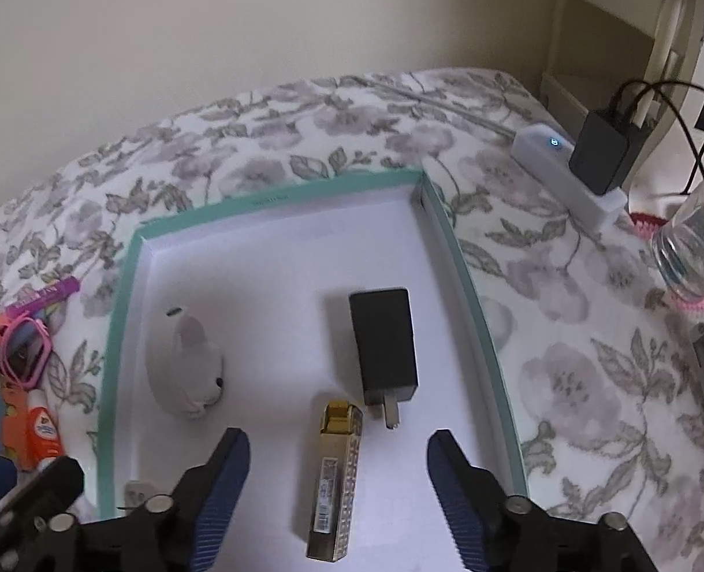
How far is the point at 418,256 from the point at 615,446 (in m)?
0.188

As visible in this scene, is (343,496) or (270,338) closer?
(343,496)

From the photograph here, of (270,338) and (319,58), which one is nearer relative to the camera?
(270,338)

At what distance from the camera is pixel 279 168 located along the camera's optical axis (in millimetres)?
314

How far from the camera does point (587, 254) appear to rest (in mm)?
244

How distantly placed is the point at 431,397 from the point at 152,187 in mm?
336

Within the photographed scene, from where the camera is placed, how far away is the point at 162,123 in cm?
41.1

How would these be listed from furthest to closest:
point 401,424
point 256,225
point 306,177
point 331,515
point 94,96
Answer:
1. point 94,96
2. point 306,177
3. point 256,225
4. point 401,424
5. point 331,515

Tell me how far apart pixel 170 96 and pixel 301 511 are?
51.2cm

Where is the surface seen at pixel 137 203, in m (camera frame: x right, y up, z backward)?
(-0.218, 0.093, -0.314)

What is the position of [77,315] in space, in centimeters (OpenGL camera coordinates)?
(-24.5, -1.7, -24.9)

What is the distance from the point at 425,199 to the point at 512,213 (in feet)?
0.251

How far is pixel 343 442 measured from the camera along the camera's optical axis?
16.1cm

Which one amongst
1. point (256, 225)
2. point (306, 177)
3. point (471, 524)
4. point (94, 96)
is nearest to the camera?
point (471, 524)

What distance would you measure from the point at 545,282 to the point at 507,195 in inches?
3.52

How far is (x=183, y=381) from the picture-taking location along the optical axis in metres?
0.171

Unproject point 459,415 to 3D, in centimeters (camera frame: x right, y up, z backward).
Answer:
(6.2, -7.1, -18.4)

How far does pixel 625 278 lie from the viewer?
9.07 inches

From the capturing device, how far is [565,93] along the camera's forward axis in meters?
0.397

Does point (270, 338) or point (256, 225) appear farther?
point (256, 225)

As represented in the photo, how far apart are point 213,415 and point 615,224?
36.5 cm

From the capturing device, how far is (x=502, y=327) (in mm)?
215

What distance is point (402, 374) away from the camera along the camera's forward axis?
0.531 feet
